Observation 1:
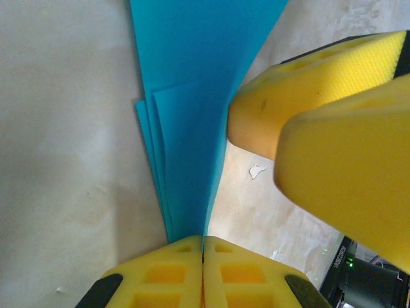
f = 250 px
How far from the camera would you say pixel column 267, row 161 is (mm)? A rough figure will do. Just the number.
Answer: 134
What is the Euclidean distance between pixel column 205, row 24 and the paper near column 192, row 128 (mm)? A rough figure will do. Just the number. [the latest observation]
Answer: 29
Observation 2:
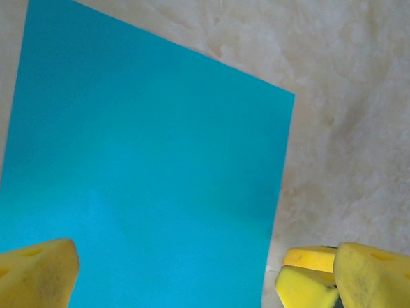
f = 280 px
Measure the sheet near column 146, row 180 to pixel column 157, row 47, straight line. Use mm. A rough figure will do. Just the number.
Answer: 78
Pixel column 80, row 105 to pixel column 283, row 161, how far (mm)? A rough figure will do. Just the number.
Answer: 166
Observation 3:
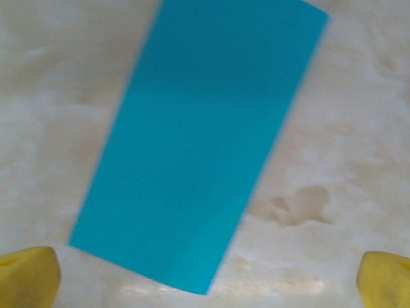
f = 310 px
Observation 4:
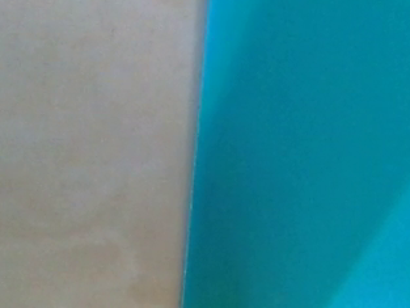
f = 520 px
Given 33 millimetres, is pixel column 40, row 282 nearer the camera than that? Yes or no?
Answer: no
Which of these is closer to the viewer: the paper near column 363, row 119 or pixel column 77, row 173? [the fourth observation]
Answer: pixel column 77, row 173
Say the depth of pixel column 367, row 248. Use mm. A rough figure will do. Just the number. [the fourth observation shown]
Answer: 101
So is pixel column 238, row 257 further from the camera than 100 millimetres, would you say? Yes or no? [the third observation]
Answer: yes
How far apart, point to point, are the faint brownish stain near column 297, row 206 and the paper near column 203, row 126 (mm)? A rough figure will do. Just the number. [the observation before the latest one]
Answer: 82
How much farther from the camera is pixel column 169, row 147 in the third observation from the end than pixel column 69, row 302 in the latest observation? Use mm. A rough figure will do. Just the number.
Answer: 97
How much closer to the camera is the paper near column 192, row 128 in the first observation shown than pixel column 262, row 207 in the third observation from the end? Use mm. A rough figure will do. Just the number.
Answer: 151
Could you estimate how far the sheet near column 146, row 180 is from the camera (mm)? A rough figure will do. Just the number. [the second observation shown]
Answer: 163
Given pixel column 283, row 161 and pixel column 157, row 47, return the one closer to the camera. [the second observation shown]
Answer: pixel column 157, row 47
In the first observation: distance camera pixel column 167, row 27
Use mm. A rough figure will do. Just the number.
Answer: 65
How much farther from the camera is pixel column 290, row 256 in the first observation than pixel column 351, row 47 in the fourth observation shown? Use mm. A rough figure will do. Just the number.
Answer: 100
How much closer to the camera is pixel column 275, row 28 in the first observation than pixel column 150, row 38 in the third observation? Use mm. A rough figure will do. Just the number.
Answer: 69
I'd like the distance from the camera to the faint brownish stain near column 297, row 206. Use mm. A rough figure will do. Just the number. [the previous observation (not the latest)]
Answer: 206
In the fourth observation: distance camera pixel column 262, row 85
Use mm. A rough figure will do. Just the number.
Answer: 83
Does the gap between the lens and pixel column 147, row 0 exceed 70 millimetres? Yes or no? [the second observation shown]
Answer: yes
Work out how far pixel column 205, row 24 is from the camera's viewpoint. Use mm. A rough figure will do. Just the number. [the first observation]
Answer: 68
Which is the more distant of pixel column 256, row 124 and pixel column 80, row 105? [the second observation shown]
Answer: pixel column 256, row 124
